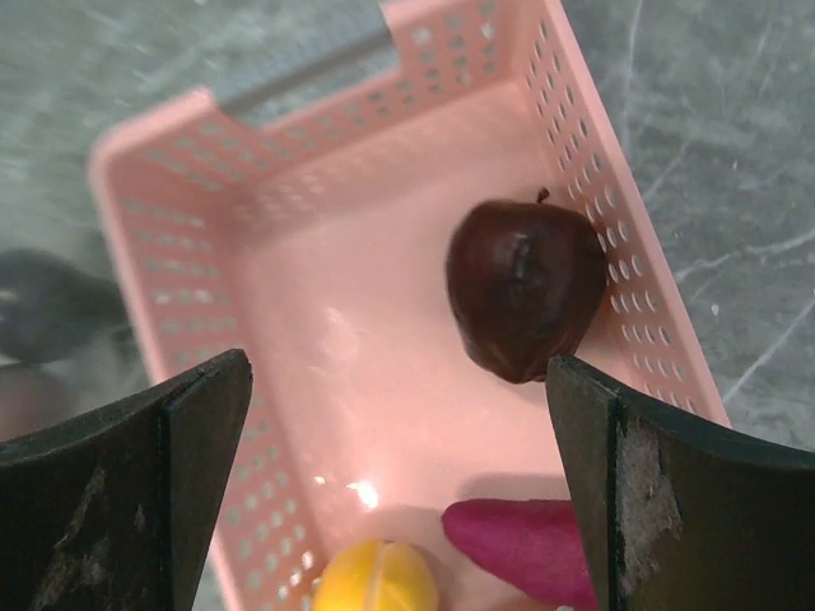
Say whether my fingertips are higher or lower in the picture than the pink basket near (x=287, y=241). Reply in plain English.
The fingertips are lower in the picture.
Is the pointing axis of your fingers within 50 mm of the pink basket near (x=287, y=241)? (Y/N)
N
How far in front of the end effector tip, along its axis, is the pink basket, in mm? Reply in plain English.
Only counting the approach direction, the pink basket is forward of the fingertip plane by 129 mm.
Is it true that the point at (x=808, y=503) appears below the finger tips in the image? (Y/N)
Y.
